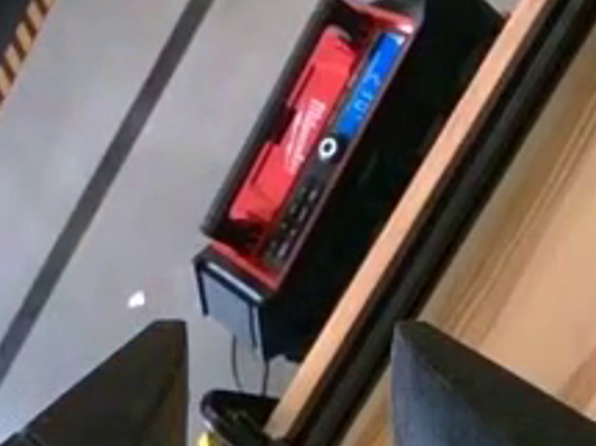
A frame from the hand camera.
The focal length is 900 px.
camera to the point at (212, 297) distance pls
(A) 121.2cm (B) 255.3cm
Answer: A
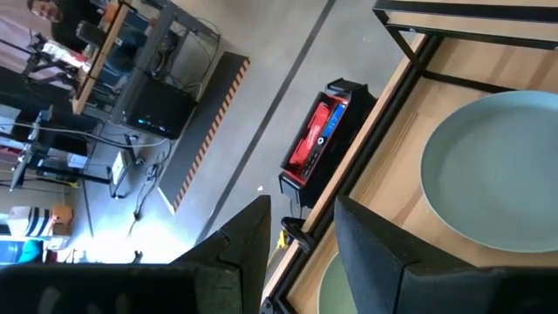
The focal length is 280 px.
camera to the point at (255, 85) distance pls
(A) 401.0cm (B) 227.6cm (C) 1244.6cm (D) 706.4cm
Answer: B
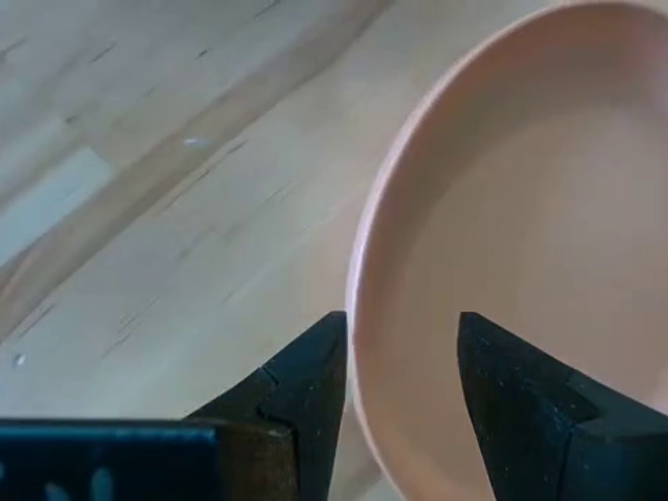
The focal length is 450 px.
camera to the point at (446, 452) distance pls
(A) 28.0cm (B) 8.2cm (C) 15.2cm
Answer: C
